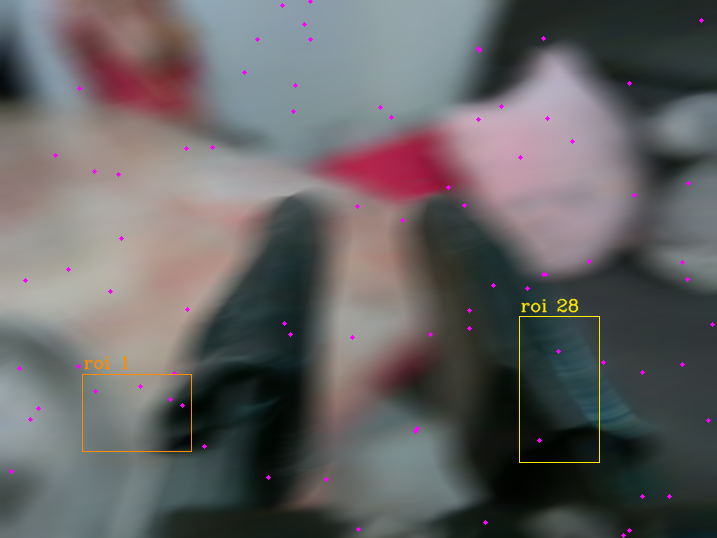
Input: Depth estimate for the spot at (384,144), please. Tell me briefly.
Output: Somewhere near 96.0 centimeters.
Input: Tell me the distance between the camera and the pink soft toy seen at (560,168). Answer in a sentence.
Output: The camera is 86.3 centimeters from the pink soft toy seen at (560,168).
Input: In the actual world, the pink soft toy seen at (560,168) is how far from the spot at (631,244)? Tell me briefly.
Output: 21.2 centimeters or so.
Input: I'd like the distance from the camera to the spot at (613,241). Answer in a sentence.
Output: That's 87.8 centimeters.
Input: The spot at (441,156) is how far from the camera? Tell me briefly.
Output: About 93.9 centimeters.
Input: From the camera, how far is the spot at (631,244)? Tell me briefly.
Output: Around 89.2 centimeters.
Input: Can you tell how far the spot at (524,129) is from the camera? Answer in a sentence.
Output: The spot at (524,129) sits about 86.6 centimeters away.
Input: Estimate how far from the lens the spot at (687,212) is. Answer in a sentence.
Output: That's 81.4 centimeters.
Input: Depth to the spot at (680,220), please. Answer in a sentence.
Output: It's 82.3 centimeters away.
